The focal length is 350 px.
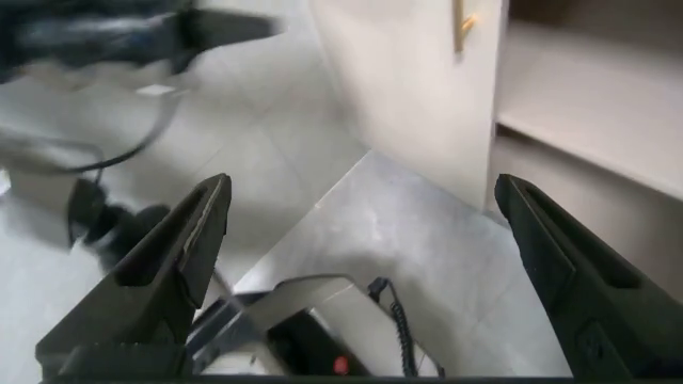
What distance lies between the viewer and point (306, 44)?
30.26 inches

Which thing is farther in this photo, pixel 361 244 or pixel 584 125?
pixel 361 244

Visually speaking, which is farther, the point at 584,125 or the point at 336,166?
the point at 336,166

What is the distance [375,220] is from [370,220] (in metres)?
0.01

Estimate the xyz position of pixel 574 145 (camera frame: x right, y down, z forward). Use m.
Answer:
(0.321, -0.063, 0.478)

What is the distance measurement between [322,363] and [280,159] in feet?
1.58

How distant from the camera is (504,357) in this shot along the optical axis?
0.72 m

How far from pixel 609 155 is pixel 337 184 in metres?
0.72

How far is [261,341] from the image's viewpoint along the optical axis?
58.5 cm

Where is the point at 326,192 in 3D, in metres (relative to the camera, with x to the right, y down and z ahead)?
(-0.045, 0.003, 1.075)

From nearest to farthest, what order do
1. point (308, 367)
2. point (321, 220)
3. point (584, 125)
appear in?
point (584, 125), point (308, 367), point (321, 220)

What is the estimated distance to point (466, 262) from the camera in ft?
2.74

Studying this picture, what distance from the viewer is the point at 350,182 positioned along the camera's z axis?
1.06 meters

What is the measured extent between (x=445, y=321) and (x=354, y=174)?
48.3 centimetres

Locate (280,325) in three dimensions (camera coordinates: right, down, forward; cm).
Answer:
(-13.3, 29.6, 77.1)

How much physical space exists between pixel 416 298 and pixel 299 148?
47.4 cm

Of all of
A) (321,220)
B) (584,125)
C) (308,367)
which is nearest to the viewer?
(584,125)

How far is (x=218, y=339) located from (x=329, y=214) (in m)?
0.52

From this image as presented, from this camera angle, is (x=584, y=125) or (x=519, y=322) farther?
(x=519, y=322)

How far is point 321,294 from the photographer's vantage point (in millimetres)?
775

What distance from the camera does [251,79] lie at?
2.398ft

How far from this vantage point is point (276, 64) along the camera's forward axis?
2.460 ft

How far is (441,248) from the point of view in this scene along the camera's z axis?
873 millimetres
